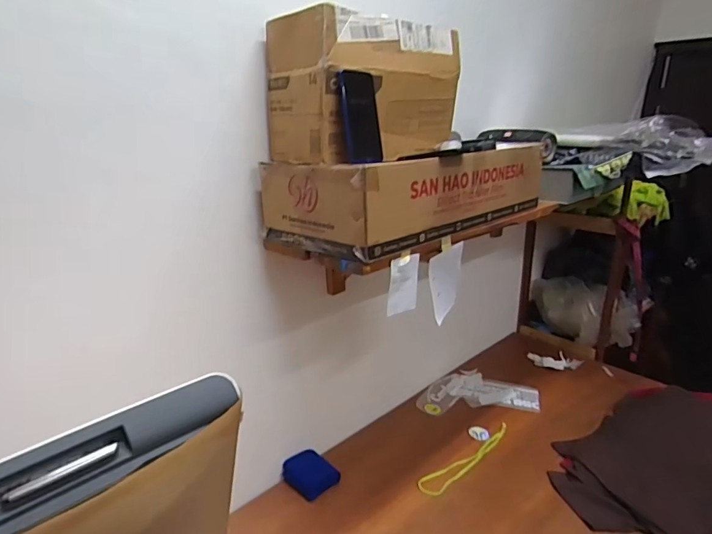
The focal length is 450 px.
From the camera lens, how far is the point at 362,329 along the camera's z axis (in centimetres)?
136.2

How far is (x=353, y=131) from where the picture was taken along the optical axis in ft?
2.55

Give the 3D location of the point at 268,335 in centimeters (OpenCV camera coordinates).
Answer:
(-22.3, 17.2, 112.1)

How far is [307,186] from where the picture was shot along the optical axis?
2.585 feet

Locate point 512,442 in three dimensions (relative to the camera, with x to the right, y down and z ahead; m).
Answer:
(0.443, 0.500, 1.304)

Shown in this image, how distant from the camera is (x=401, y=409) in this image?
1.45 metres

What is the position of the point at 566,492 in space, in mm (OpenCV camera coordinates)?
(514, 554, 1134)

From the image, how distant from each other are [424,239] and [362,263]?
152mm

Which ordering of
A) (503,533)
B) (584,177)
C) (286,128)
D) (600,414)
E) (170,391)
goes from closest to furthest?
1. (170,391)
2. (286,128)
3. (503,533)
4. (584,177)
5. (600,414)

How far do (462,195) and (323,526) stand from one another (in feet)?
2.54

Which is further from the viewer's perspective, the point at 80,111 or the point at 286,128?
the point at 286,128

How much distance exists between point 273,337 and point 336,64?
0.67 m

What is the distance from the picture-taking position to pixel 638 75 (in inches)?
84.92

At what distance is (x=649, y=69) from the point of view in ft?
7.27

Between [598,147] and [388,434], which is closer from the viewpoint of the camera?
[598,147]

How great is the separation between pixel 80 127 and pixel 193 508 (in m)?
0.58

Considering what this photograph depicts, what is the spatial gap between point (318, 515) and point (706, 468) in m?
0.93

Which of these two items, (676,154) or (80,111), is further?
(676,154)

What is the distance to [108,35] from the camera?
66.9 centimetres

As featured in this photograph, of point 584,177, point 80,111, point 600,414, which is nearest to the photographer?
point 80,111

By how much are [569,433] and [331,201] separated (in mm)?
1023

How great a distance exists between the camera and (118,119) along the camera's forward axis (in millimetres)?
695

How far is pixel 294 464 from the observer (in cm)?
112.8
